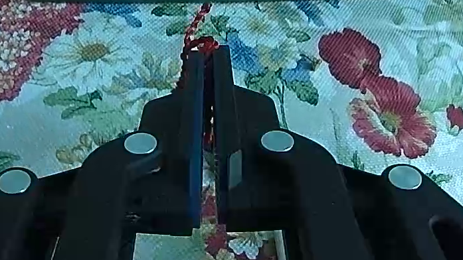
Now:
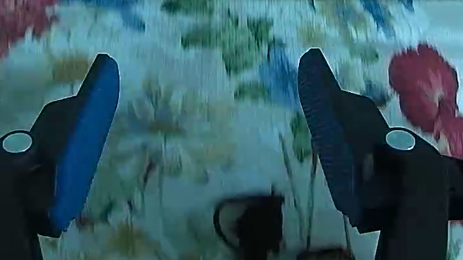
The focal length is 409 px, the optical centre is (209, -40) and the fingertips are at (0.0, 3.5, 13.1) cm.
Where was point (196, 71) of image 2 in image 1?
[177, 48]
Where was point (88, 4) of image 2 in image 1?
[102, 12]
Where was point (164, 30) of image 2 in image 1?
[154, 25]
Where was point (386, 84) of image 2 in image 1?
[316, 55]
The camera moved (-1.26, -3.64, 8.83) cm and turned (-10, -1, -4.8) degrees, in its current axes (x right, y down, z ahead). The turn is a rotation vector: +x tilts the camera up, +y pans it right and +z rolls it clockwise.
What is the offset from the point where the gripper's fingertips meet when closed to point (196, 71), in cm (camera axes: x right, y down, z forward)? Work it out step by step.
In image 1: (177, 48)
Lens distortion: small
With the camera's turn undone = (177, 48) rotated by (10, 1, 4.8) degrees = (181, -27)
Parallax in y = -27 - 71 = -98 px
Pixels from centre = -27 - (-40) = 13 px
Depth = (focal length * move down - pixels from centre * move ahead) / parallax = (409 * (-3.64) - 13 * 8.83) / (-98) = (-1488.76 - 114.79) / (-98) = -1603.55 / (-98) = 16.4 cm
Right of the camera = (x - centre x) * depth / focal length = (196 - 209) * 16.4 / 409 = -0.5 cm
Down from the camera = (y - centre y) * depth / focal length = (71 - (-40)) * 16.4 / 409 = 4.5 cm
From the fingertips = (right, down, depth) - fingertips = (-0.5, 4.5, 16.4) - (0.0, 3.5, 13.1) = (-0.5, 1.0, 3.3) cm
Between the fingers? no
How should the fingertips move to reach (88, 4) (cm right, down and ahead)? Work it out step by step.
In image 1: (102, 12)
Lens distortion: small
With the camera's turn undone = (102, 12) rotated by (10, 1, 4.8) degrees = (109, -68)
Parallax in y = -68 - 4 = -72 px
Pixels from centre = -68 - (-40) = -28 px
Depth = (focal length * move down - pixels from centre * move ahead) / parallax = (409 * (-3.64) - (-28) * 8.83) / (-72) = (-1488.76 - (-247.24)) / (-72) = -1241.52 / (-72) = 17.2 cm
Right of the camera: about -5.3 cm
Down from the camera: about 1.9 cm
From the fingertips = (right, down, depth) - fingertips = (-5.3, 1.9, 17.2) - (0.0, 3.5, 13.1) = (-5.3, -1.6, 4.1) cm
Between the fingers? no
